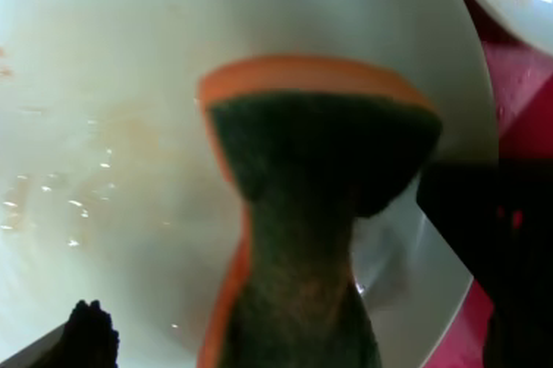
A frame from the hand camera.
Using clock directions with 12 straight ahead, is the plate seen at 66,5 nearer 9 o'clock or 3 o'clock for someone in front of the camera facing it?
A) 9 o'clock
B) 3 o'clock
B)
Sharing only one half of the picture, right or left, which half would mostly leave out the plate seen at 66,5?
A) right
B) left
A)
